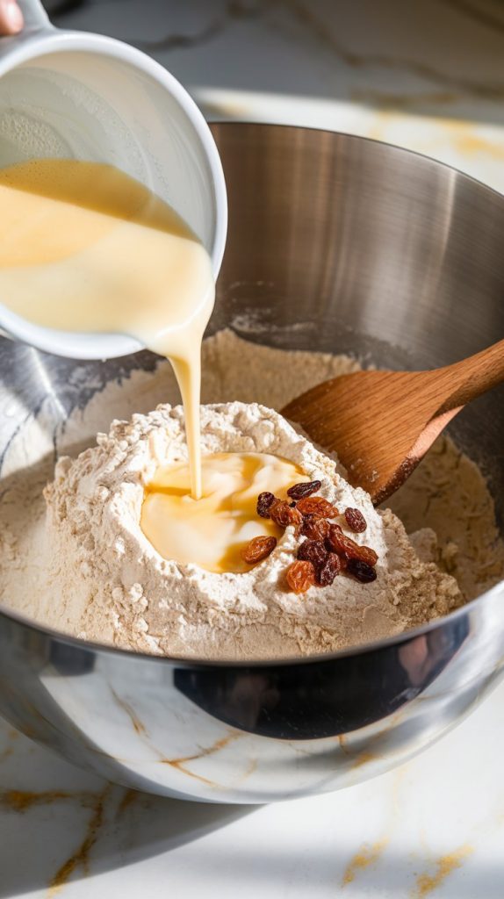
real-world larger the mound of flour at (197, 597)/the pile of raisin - the mound of flour
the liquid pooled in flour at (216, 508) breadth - 7 centimeters
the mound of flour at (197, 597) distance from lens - 58 centimeters
